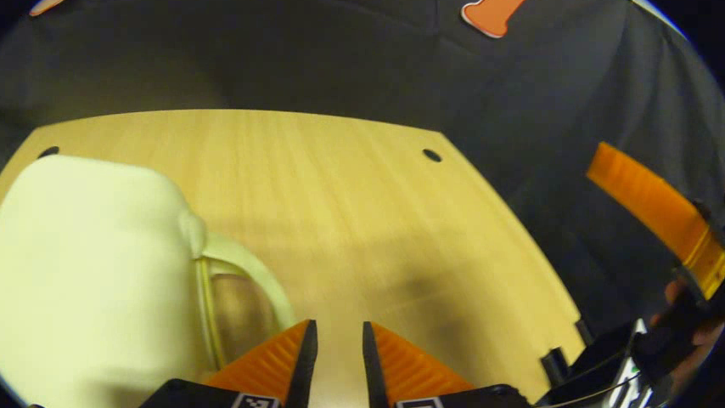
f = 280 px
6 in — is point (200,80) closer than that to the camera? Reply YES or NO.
NO

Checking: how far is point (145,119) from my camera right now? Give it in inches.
15.4 in

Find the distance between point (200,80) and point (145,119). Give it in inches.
6.1 in

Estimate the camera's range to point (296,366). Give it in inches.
3.3 in

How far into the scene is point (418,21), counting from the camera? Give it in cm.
40.1 cm

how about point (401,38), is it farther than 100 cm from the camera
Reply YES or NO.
NO

